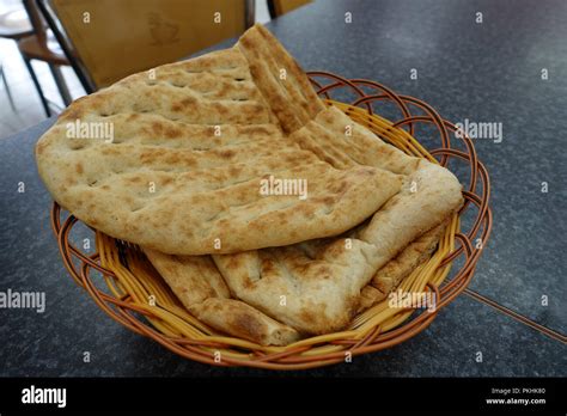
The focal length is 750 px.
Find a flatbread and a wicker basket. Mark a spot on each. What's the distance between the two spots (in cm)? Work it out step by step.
Flatbread: at (197, 166), depth ≈ 55.2 cm
Wicker basket: at (367, 330), depth ≈ 46.1 cm
Offset in the image plane ≈ 15.5 cm
Depth offset = 55.2 - 46.1 = 9.1 cm
Total distance = √(offset in the image plane² + depth offset²) = √(15.5² + 9.1²) = 18.0 cm
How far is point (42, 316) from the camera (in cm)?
52.2
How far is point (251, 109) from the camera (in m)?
0.608
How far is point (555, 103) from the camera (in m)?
0.728
